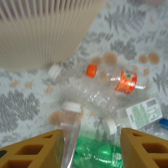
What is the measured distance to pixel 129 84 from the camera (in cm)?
31.0

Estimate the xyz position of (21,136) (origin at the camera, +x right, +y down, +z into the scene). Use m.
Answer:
(-0.130, 0.109, 0.290)

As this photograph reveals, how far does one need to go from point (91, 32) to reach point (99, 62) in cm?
8.6

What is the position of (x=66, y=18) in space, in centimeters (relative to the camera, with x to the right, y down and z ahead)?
(-1.9, -7.5, 15.9)

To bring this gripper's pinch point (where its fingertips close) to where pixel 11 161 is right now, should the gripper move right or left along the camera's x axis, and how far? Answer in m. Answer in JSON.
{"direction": "left", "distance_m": 0.037}

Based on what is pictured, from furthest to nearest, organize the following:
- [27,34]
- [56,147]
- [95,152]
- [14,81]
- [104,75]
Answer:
[104,75] → [14,81] → [95,152] → [27,34] → [56,147]

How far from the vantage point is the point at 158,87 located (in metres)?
0.396

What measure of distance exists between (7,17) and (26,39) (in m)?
0.047

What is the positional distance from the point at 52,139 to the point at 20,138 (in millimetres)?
255

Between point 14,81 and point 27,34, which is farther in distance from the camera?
point 14,81

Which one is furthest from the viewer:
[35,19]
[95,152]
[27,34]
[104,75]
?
[104,75]

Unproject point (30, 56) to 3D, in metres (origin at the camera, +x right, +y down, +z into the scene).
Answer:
(-0.088, -0.046, 0.230)

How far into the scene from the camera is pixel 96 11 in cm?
18.1

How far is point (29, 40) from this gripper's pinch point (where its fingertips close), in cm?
14.4

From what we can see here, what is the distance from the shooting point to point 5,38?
156 millimetres

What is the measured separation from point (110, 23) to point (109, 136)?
0.314 m

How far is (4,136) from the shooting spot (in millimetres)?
283

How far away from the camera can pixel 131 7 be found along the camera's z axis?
0.431 metres

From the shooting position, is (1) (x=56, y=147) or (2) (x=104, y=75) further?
(2) (x=104, y=75)

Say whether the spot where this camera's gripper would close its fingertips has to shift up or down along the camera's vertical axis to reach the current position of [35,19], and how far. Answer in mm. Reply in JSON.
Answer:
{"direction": "up", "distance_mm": 99}

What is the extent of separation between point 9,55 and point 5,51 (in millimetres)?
14

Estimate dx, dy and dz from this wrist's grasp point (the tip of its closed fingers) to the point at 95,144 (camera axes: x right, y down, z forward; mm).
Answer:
(19, 90, 192)

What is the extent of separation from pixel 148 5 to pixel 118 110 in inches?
14.79

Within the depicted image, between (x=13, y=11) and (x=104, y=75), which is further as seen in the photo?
(x=104, y=75)

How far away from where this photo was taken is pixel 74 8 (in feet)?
0.482

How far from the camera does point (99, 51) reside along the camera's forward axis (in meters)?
0.373

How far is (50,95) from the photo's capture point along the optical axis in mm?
320
